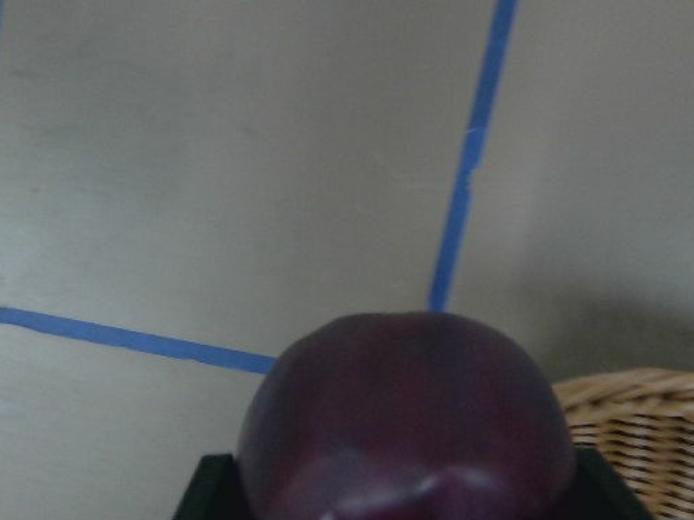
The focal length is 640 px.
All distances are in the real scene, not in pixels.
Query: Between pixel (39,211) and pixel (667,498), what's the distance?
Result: 34.5 cm
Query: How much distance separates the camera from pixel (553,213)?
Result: 31.4 cm
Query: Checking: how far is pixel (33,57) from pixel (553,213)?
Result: 26.0 cm
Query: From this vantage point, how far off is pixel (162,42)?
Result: 29.9 cm
